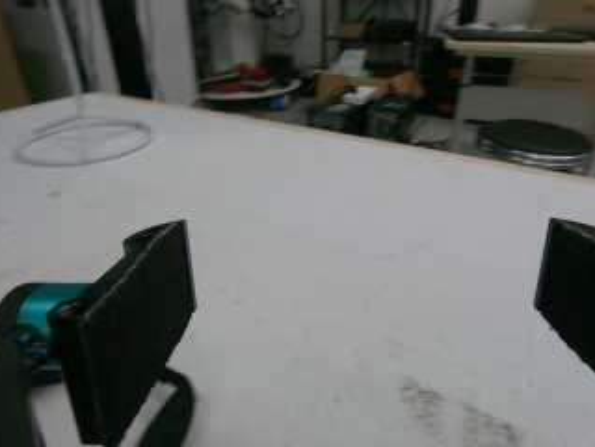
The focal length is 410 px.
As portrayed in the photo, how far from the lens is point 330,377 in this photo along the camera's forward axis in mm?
183

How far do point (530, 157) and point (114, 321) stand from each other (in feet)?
3.954

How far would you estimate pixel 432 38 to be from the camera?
8.590 ft

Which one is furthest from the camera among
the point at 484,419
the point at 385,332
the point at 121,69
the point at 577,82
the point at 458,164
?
the point at 577,82

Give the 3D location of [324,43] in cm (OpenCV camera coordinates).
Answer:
(22.2, -144.3, 323.1)

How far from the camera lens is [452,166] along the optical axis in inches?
15.30

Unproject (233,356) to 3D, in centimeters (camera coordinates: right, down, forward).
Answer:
(-3.0, 6.4, 19.6)

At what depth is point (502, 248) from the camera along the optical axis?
0.873 ft

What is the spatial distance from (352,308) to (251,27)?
3.390 m

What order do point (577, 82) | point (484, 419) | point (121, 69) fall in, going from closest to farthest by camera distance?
point (484, 419), point (121, 69), point (577, 82)

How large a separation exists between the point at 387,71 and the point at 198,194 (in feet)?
8.986

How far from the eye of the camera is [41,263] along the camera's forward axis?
26.8cm

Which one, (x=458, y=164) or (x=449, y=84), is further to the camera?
(x=449, y=84)

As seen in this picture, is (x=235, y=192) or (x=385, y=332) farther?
(x=235, y=192)

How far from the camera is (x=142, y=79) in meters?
1.353

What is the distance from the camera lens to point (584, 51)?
3.905ft

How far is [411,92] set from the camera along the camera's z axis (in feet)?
8.894

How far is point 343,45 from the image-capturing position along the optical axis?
333.0 centimetres

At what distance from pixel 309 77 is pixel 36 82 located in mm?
1843

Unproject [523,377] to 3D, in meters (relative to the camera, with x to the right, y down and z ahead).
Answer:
(0.104, 0.070, 0.178)

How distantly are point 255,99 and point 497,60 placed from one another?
1.695m

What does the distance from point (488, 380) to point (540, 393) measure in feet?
0.072
